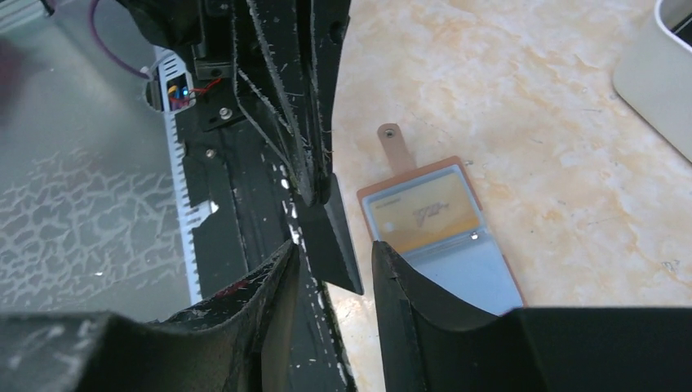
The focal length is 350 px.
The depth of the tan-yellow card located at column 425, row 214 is 31.8 cm.
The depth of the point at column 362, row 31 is 41.3 cm.
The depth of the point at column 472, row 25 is 38.1 cm.
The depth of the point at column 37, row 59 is 52.9 cm.
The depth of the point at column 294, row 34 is 14.9 cm.
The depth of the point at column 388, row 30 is 40.5 cm.
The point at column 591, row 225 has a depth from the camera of 29.2 cm.
